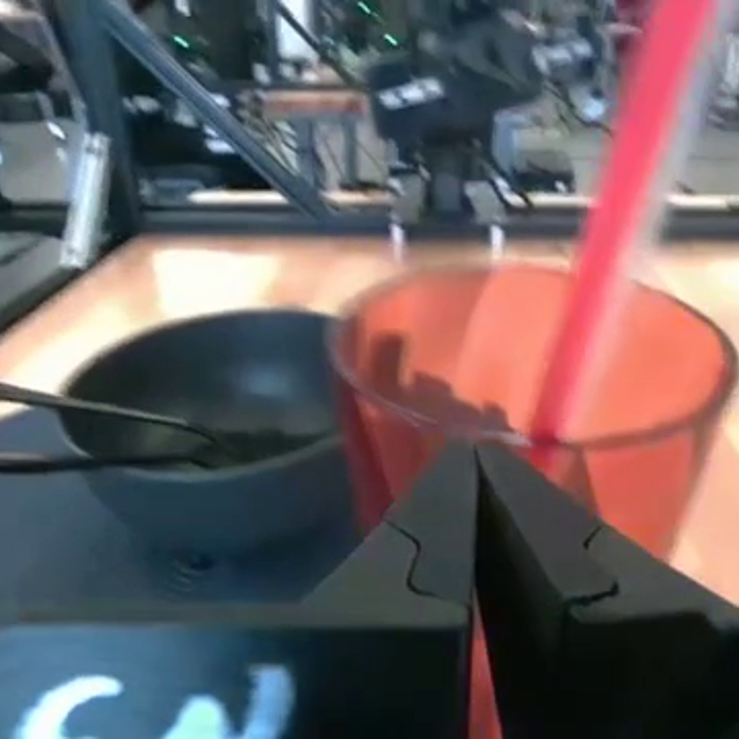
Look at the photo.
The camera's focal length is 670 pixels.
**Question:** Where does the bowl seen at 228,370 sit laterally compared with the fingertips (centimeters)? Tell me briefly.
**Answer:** 10.7 cm to the left, more or less.

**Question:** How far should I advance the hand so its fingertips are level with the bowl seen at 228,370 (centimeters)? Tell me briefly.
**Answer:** 23.8 cm along the approach axis.

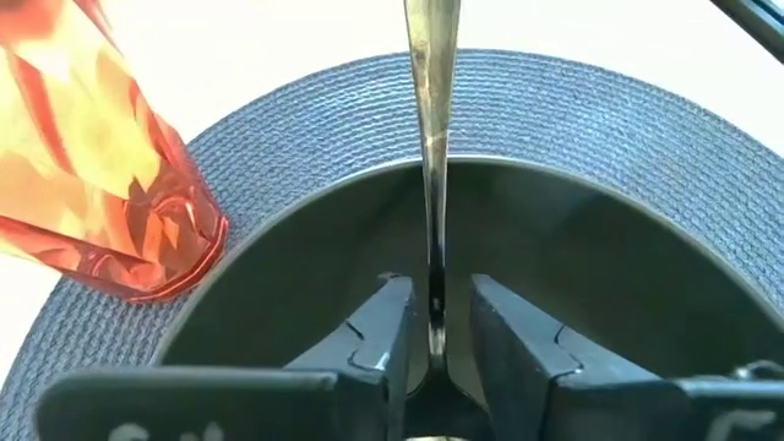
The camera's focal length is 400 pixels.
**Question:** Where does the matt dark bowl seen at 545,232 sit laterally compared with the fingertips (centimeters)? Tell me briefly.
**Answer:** 3.5 cm to the right, more or less.

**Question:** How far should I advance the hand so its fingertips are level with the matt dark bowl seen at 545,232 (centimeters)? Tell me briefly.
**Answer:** 1.5 cm along the approach axis.

